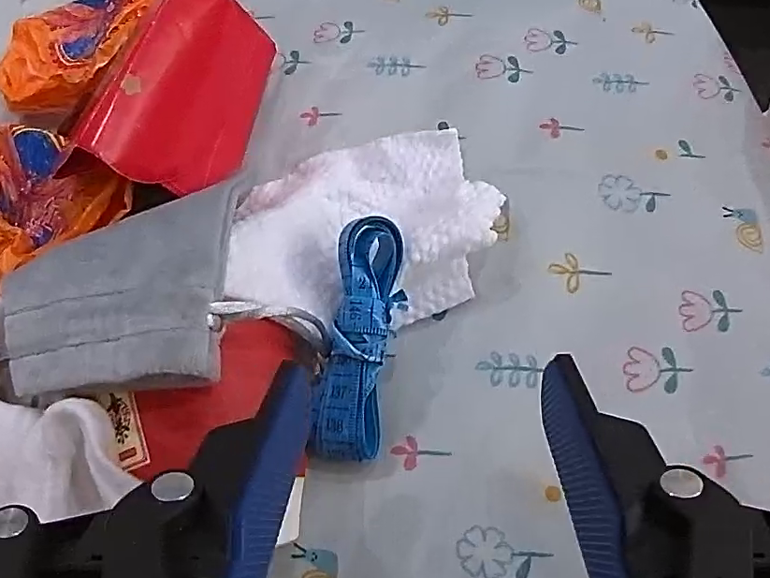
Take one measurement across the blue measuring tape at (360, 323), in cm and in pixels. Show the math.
True span ≈ 7.3 cm
Edge pixels: (342, 461), (380, 216)
Span in the image = √((380 − 342)² + (461 − 216)²) = 248 px
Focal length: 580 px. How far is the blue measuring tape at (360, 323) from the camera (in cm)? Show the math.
Distance = focal length × true span ÷ span in the image = 580 × 7.3 ÷ 248 = 17.1 cm
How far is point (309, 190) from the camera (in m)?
0.20
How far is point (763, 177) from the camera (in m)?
0.21
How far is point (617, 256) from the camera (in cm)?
19.5
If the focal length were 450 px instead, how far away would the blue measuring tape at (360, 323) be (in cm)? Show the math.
Distance = focal length × true span ÷ span in the image = 450 × 7.3 ÷ 248 = 13.2 cm
